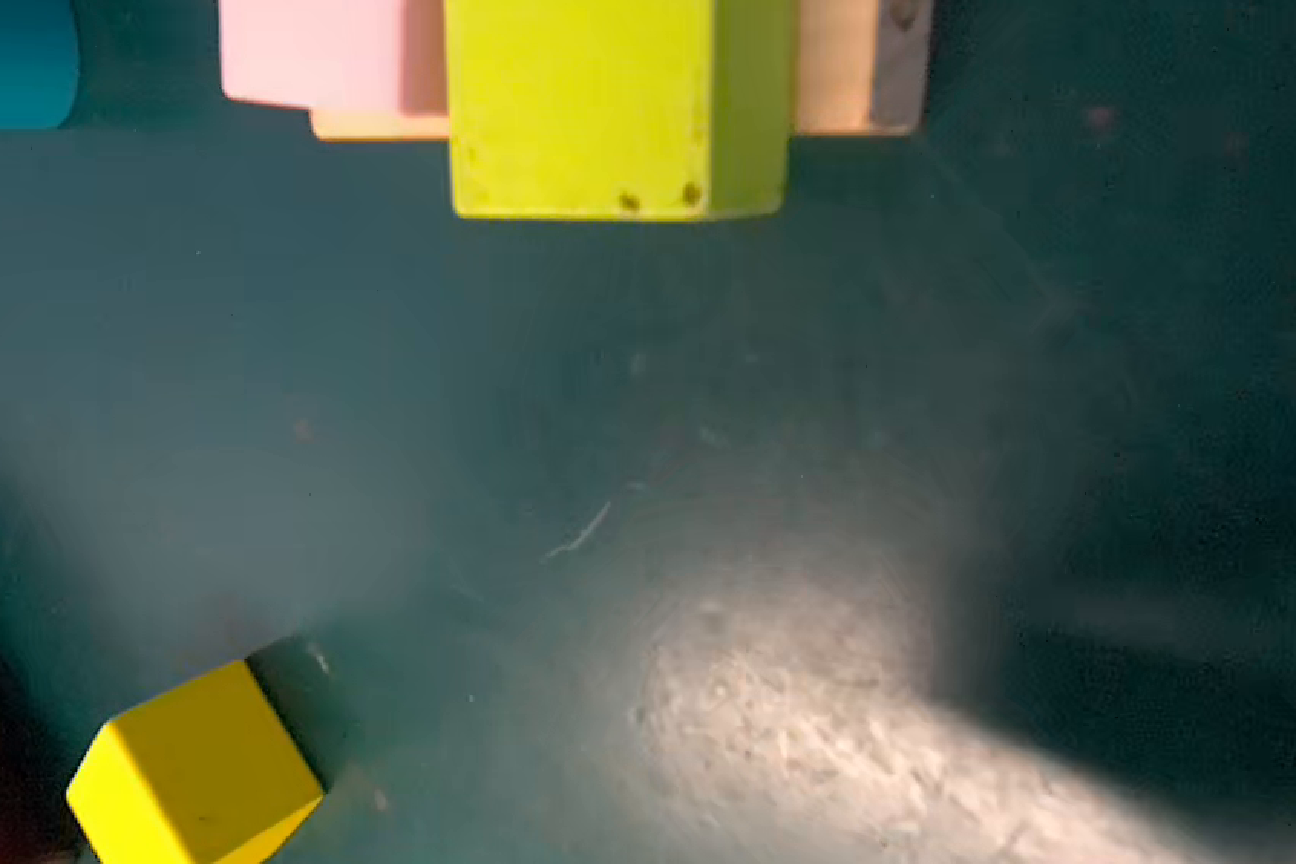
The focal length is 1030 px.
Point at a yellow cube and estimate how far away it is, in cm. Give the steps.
Location: (195, 792)
Edge pixels: (95, 850), (287, 733)
Span in the image = √((287 − 95)² + (850 − 733)²) = 225 px
Real span ≈ 3.9 cm
Depth = focal length × real span / span in the image = 1030 × 3.9 / 225 = 17.9 cm
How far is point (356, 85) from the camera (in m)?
0.107
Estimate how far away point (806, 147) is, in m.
0.110
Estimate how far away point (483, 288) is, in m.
0.143
